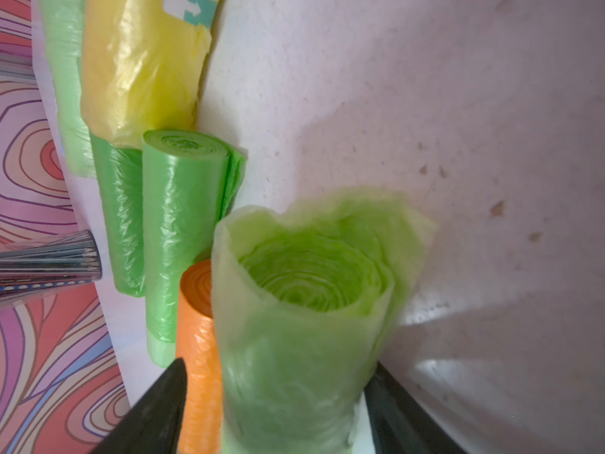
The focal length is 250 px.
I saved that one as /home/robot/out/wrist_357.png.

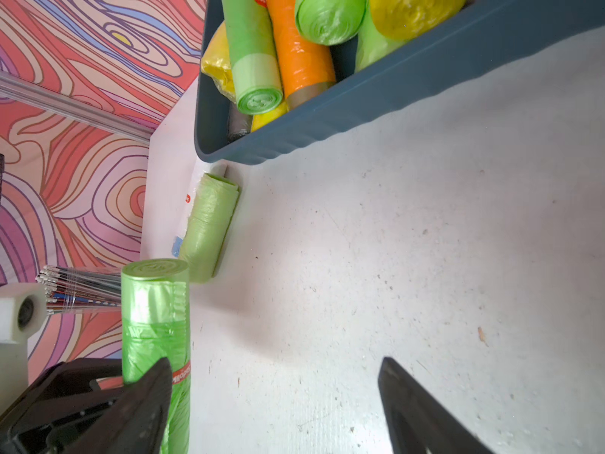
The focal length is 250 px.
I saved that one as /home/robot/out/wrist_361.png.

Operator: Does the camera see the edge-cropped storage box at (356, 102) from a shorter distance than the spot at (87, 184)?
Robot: Yes
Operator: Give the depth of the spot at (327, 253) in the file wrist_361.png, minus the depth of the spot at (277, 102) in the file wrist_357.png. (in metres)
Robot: 0.122 meters
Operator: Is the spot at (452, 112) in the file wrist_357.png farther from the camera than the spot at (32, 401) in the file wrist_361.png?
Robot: No
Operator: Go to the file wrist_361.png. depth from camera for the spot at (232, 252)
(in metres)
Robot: Approx. 0.331 meters
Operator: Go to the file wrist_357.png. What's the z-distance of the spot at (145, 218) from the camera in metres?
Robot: Approx. 0.129 meters
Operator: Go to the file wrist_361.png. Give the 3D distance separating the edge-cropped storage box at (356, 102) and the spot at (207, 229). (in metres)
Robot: Approx. 0.228 meters
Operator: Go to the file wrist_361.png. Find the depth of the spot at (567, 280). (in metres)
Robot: Approx. 0.138 meters
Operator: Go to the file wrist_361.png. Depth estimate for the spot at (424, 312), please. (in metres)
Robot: Approx. 0.176 meters
